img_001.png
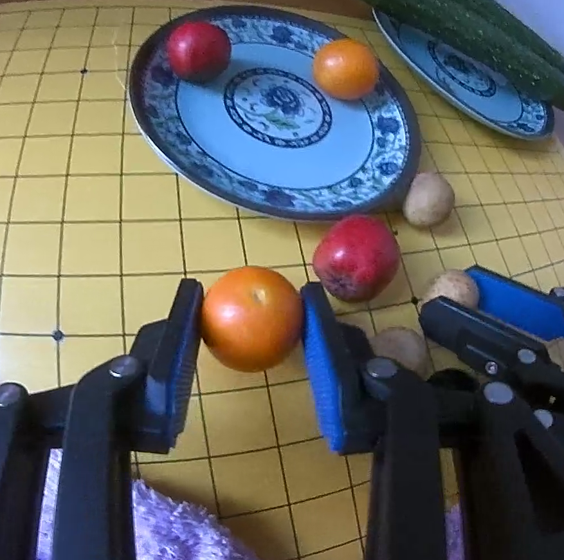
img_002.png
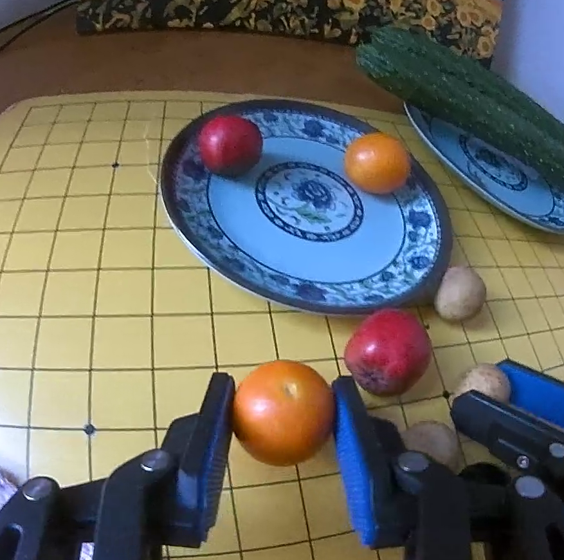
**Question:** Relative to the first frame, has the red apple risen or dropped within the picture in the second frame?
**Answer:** dropped

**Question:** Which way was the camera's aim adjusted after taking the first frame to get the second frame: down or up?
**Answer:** up

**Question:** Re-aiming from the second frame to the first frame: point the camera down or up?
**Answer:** down

